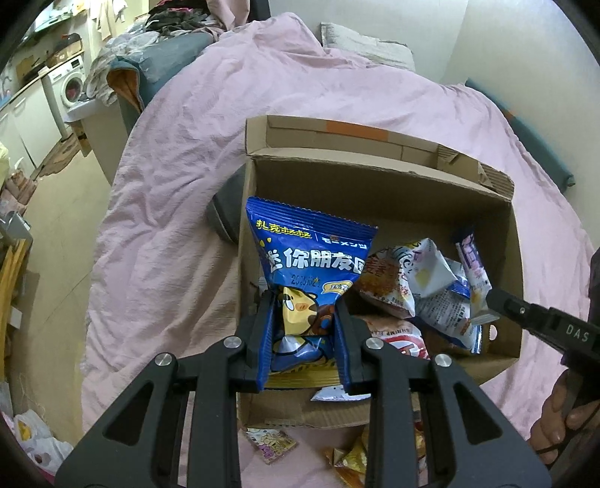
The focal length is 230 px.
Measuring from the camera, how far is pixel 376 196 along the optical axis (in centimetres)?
20.3

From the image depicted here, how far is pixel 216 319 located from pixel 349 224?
174mm

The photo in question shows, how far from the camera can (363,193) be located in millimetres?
198

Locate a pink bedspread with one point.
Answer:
(180,158)

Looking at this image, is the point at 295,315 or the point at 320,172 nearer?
the point at 295,315

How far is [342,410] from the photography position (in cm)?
13.1

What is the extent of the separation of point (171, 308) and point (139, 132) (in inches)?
10.46

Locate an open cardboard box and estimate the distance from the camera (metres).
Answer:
[375, 184], 0.180 metres

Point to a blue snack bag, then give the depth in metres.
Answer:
(311, 255), 0.110 metres

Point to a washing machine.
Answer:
(68,86)

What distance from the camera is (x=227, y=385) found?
5.7 cm

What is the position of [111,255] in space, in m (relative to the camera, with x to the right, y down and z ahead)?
(-0.241, 0.017, 0.219)

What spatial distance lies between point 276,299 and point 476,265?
171 millimetres

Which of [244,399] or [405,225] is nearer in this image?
[244,399]

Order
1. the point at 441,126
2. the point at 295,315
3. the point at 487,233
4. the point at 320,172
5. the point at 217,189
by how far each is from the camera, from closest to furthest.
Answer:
1. the point at 295,315
2. the point at 320,172
3. the point at 487,233
4. the point at 217,189
5. the point at 441,126

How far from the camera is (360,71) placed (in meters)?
0.70

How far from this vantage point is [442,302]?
192mm

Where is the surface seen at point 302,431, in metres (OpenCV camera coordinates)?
(0.001, 0.181, 0.165)

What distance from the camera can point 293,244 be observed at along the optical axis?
110 millimetres

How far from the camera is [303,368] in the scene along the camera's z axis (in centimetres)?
9.6

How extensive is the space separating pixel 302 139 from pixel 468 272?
0.27 metres
